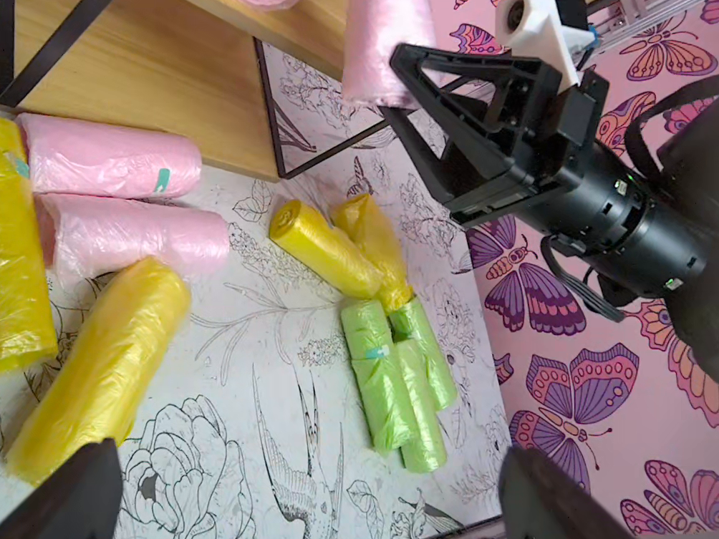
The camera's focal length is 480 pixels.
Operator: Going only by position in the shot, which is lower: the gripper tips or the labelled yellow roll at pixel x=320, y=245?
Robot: the gripper tips
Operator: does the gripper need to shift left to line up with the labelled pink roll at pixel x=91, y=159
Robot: yes
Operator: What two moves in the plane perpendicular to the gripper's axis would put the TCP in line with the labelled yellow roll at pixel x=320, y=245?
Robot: right by 0.6 cm, down by 18.2 cm
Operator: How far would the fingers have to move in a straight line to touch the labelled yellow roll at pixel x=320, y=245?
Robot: 41.3 cm
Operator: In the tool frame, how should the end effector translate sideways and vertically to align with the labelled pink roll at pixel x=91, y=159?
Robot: left by 15.5 cm, down by 4.0 cm
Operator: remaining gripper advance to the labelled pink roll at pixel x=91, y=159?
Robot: 24.9 cm
